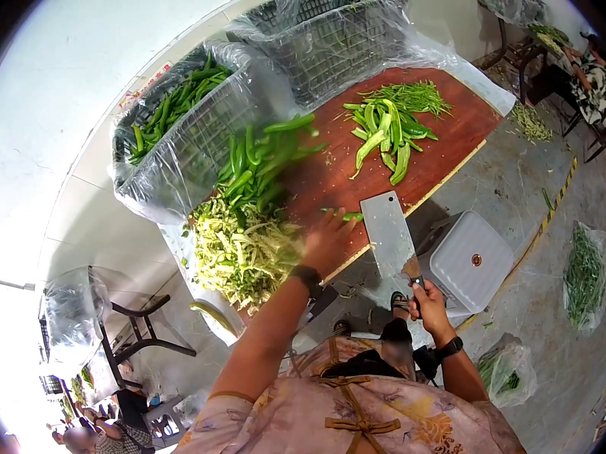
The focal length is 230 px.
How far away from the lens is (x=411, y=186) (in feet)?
1.668

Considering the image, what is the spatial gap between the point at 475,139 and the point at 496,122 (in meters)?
0.131

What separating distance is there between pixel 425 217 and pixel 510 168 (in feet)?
2.737

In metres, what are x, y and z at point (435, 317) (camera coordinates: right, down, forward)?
(0.245, 0.165, 0.358)

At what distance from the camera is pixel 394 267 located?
1.498 ft

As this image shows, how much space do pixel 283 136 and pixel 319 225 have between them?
0.941 feet

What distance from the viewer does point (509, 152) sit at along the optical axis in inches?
43.10

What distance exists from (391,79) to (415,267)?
1.883ft

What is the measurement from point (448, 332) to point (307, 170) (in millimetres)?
489

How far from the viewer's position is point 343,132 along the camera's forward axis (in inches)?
22.94

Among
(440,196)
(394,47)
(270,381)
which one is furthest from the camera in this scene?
(440,196)

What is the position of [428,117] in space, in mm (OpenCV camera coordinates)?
(354, -318, 540)

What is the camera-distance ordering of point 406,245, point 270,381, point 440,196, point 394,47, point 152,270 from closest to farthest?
1. point 270,381
2. point 406,245
3. point 394,47
4. point 440,196
5. point 152,270

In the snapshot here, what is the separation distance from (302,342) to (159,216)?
95.9cm

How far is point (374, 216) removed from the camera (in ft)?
1.635

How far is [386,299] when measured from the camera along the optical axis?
112.7 centimetres

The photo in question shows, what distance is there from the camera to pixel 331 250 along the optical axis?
1.504 ft

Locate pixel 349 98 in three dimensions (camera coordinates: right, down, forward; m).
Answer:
(0.135, -0.382, 0.607)

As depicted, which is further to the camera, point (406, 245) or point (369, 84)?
point (369, 84)

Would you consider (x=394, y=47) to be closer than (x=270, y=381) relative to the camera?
No

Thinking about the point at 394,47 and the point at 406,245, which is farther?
the point at 394,47

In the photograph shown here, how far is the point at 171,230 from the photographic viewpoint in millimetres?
675

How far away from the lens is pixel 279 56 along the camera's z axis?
44.4 cm
